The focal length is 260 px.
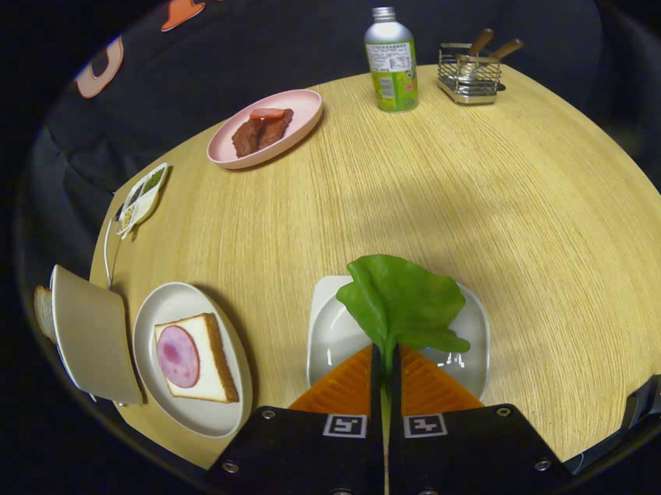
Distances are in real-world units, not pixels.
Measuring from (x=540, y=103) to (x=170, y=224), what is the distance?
62.8 centimetres

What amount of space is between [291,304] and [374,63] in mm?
320

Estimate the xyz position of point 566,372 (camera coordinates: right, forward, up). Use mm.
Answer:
(173, 110, -117)

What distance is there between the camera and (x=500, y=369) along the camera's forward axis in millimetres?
137

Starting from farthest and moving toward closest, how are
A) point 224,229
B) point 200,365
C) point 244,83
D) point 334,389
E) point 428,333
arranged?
point 244,83, point 224,229, point 200,365, point 428,333, point 334,389

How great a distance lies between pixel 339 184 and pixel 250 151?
153 millimetres

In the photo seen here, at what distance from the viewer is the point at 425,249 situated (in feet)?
0.667

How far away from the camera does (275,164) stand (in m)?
0.327

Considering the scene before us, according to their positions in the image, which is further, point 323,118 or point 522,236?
point 323,118

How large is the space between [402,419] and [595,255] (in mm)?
232

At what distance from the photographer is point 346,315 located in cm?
20.0

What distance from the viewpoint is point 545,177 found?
0.187m

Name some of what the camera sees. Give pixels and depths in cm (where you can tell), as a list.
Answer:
- white plate (193, 414)
- white tray (326, 336): 19.9 cm
- pink plate (267, 128): 34.8 cm
- pink slice (178, 356)
- toaster (93, 335)

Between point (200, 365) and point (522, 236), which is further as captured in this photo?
point (200, 365)

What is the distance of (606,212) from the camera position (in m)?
0.143

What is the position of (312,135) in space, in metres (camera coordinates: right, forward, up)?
(-0.034, 0.334, 0.181)

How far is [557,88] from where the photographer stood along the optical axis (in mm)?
301

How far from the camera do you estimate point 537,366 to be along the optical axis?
125 mm
